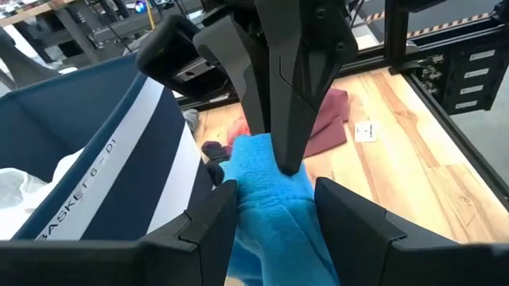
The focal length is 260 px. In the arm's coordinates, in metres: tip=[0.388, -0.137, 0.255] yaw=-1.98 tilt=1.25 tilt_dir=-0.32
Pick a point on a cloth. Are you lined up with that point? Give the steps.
Cloth: pixel (280, 253)
Spot straight below the gripper: (280, 190)
Offset right in the picture ≈ -0.004 m
Offset up in the picture ≈ -0.023 m
Picture right, in the arm's axes = (cos(yaw), sin(yaw)) = (cos(-1.98), sin(-1.98)) = (-0.398, -0.917)
Picture up, in the arm's axes = (-sin(yaw), cos(yaw)) = (0.917, -0.398)
Move = offset right · picture right + offset up · picture up = -0.004 · (-0.398, -0.917) + (-0.023) · (0.917, -0.398) = (-0.019, 0.013) m
Target = tip + move = (0.388, -0.137) + (-0.019, 0.013) = (0.369, -0.124) m
Distance to move = √((-0.019)² + 0.013²) = 0.023 m
Lined up (within 0.02 m)? 0.023 ≥ 0.02, so no
